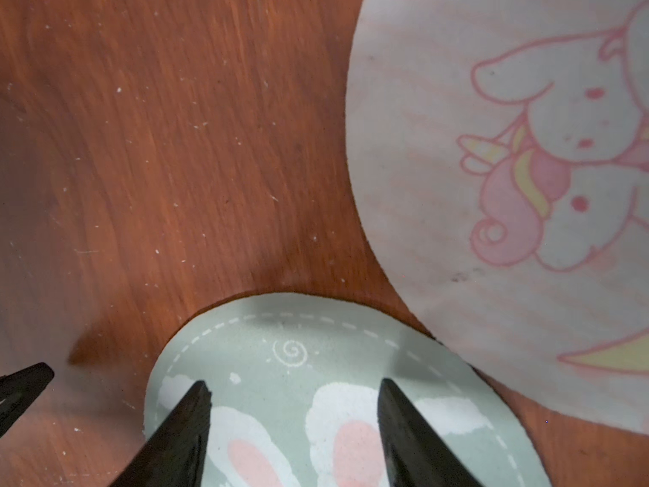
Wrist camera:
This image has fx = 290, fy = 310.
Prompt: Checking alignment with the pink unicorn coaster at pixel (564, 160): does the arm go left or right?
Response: Right.

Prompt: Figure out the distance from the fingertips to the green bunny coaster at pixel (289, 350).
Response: Approximately 0.9 inches.

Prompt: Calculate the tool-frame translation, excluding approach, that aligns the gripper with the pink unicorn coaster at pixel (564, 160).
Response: Shift 2.8 inches to the right and 2.8 inches up.

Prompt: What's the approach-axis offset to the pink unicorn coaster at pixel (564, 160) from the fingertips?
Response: 0.6 inches more.

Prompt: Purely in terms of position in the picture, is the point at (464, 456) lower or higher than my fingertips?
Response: In the picture, the point at (464, 456) appears lower than the fingertips.

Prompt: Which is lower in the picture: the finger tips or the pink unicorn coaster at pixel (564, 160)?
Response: The finger tips are lower in the picture.

